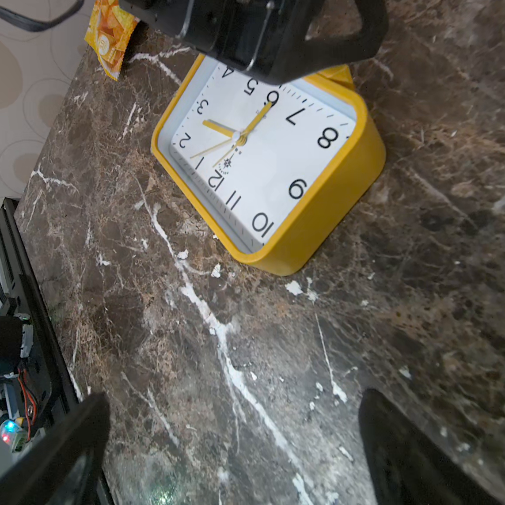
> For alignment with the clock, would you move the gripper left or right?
right
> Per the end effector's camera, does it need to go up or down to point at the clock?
up
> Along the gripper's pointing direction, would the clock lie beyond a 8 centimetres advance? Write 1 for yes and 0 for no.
1
